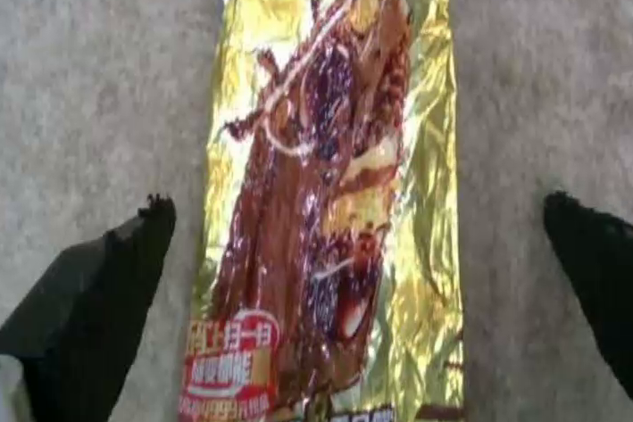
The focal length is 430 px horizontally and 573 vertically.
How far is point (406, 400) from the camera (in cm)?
10.0
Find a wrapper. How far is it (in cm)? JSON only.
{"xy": [321, 390], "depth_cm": 10.6}
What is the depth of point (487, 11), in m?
0.125
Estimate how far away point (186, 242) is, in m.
0.131
